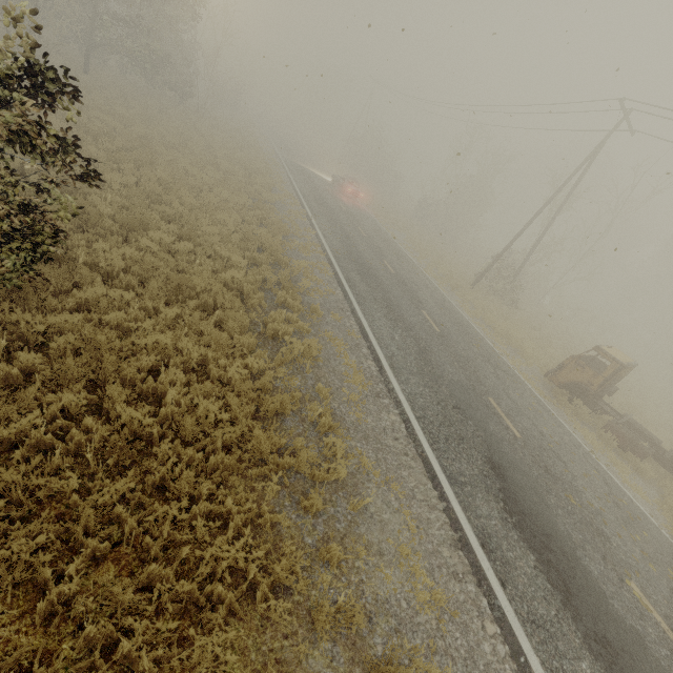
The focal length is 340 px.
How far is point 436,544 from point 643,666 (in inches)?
142

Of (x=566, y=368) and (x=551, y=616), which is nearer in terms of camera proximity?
(x=551, y=616)

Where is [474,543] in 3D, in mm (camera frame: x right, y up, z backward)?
(2464, -3682, -5996)

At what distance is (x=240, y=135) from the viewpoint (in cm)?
3145

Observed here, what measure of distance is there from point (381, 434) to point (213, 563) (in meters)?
4.17

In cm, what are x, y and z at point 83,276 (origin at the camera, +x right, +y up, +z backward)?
(-530, 127, -705)

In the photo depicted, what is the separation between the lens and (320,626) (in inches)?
157

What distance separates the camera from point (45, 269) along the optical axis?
6.68 meters

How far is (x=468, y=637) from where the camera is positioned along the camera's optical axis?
4816mm

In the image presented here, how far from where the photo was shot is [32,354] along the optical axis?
521 centimetres

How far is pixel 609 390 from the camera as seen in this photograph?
519 inches

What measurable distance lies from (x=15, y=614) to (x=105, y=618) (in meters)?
0.80

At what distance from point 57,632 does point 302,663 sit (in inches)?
100

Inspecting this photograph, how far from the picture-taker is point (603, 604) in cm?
603

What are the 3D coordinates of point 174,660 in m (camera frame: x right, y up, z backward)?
(-1.67, -3.34, -3.47)

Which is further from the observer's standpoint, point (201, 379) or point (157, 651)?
point (201, 379)

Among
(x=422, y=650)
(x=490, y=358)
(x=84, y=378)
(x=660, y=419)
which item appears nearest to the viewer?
(x=422, y=650)

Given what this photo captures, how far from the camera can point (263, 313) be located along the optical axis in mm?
9070

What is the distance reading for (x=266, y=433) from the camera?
5.66 m

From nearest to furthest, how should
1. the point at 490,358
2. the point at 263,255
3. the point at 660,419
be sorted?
the point at 263,255 < the point at 490,358 < the point at 660,419

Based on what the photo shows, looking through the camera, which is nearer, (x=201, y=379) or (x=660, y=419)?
(x=201, y=379)

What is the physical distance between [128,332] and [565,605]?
9300 millimetres
